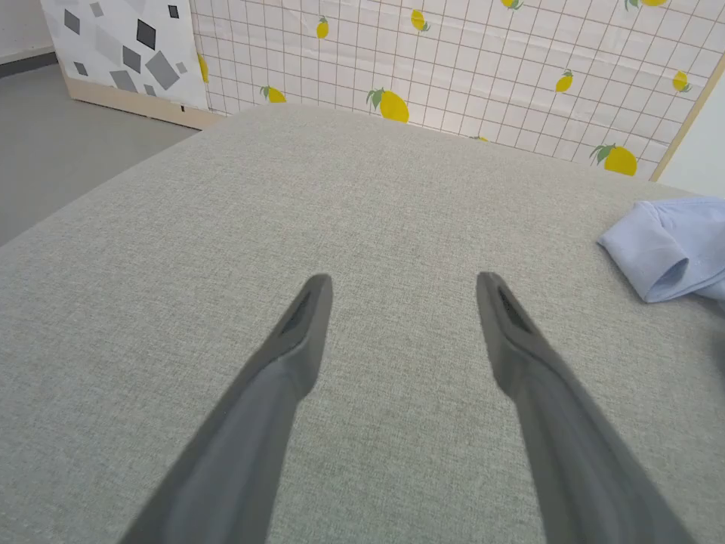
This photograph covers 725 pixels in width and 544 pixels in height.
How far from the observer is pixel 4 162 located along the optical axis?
3.267ft

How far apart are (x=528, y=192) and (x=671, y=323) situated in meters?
0.162

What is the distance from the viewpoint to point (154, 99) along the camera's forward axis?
45.93 inches

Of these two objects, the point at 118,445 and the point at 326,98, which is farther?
the point at 326,98

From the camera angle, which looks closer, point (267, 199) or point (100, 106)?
point (267, 199)

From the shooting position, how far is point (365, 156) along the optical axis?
1.194 ft

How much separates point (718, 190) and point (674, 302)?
43.74 inches

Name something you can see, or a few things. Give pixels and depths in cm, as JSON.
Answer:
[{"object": "lemon-print screen", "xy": [474, 60], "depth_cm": 81.3}]

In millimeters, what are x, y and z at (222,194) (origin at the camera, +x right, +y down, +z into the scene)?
(-112, -63, 301)

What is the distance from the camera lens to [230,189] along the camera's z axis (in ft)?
1.010

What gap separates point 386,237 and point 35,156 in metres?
1.223

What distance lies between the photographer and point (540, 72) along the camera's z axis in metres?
0.785

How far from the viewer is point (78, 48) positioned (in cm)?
113.6

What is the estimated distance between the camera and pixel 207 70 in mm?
1044

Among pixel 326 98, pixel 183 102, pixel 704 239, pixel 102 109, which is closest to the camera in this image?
pixel 704 239

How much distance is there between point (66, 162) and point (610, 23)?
1.370 m

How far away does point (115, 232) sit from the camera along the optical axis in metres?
0.267

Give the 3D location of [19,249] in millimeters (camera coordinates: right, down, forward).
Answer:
(-236, -15, 261)
